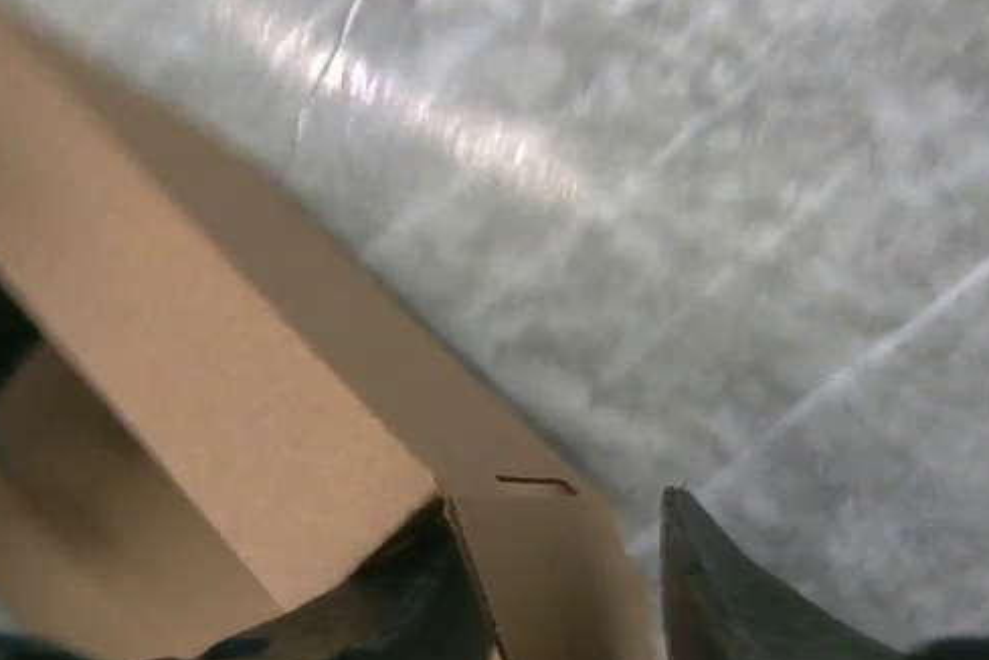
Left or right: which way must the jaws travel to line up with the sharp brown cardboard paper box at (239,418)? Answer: Hmm, left.
